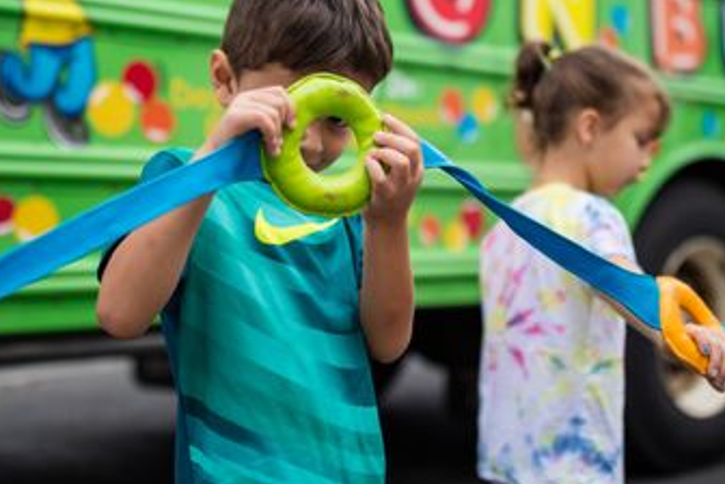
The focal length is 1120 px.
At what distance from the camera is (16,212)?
241 cm

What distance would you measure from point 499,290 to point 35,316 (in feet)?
3.37

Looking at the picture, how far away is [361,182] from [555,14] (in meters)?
2.61

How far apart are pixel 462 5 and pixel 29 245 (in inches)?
96.8

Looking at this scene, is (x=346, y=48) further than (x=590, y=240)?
No

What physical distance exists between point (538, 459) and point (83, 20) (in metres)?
1.38

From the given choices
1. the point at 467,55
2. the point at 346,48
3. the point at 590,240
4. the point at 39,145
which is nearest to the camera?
the point at 346,48

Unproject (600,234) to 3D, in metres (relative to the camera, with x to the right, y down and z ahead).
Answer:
(0.41, -0.01, 1.93)

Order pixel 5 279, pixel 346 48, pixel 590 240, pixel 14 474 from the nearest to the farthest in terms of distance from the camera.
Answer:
pixel 5 279, pixel 346 48, pixel 590 240, pixel 14 474

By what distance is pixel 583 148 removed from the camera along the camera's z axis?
83.2 inches

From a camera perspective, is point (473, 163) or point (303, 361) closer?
point (303, 361)

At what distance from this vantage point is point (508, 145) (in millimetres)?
3407

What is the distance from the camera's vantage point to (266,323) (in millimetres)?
1303

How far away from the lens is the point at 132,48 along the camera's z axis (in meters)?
2.58

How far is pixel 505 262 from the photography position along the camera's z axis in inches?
83.0

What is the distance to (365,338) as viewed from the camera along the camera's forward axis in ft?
4.56

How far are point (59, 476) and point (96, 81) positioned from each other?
2043mm

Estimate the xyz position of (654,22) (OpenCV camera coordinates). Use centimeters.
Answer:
(103, -77, 392)

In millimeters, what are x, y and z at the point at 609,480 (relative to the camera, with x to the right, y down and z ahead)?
(419, 404, 1929)

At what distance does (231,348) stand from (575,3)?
2.67 m

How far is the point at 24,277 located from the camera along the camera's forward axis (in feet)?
3.33

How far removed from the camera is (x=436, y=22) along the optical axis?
3.22 meters
